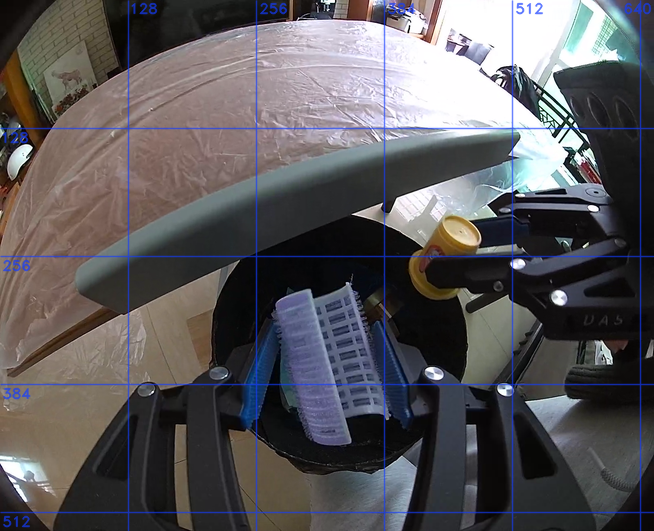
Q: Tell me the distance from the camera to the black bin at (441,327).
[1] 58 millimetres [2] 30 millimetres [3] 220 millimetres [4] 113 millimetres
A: [3]
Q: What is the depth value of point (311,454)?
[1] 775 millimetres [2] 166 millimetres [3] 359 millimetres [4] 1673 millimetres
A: [2]
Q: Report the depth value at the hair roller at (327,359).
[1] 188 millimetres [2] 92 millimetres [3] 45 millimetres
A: [2]
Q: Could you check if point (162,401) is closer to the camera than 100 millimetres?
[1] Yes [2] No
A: [1]
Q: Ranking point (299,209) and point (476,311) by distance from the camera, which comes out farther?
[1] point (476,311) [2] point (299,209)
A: [1]
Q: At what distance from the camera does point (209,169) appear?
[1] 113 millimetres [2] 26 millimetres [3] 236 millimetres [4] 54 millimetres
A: [1]
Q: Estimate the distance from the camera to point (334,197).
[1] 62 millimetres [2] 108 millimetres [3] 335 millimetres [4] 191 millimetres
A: [2]
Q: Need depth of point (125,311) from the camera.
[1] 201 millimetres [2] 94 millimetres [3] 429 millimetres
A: [2]
